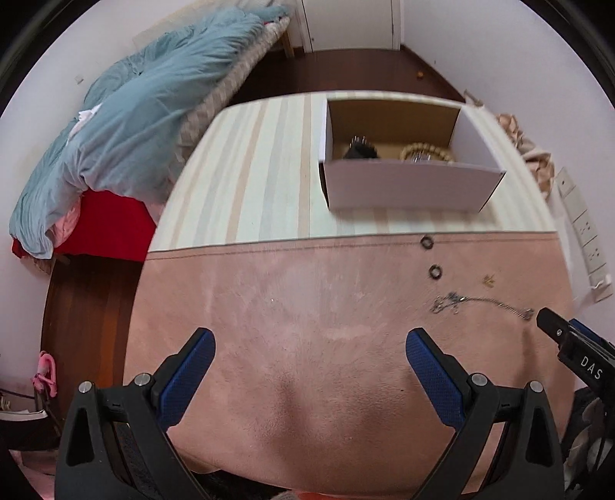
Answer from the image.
Operator: Please tell me the depth of point x=416, y=127 as seen from the camera.
[1] 15 inches [2] 10 inches [3] 24 inches [4] 6 inches
Robot: [2] 10 inches
Operator: What's the depth of point x=476, y=362 in this frame?
[1] 12 inches [2] 6 inches [3] 3 inches
Robot: [2] 6 inches
Operator: camera-to-point x=294, y=66 minus camera-to-box near x=408, y=185?
[1] 207 inches [2] 100 inches [3] 48 inches
Robot: [3] 48 inches
Operator: What's the camera depth reading for point x=406, y=105?
[1] 9 inches [2] 5 inches [3] 3 inches
Robot: [1] 9 inches
Operator: Distance from the box near x=408, y=185 to point x=386, y=338?
[1] 5 inches [2] 4 inches [3] 8 inches [4] 13 inches
Robot: [1] 5 inches
Operator: Does point x=130, y=275 or point x=492, y=292 sit farther from the camera?
[1] point x=492, y=292 [2] point x=130, y=275
Robot: [2] point x=130, y=275
Operator: Judging from the image, how far is point x=476, y=362 from point x=492, y=292? A rough figure will do.
Robot: 3 inches
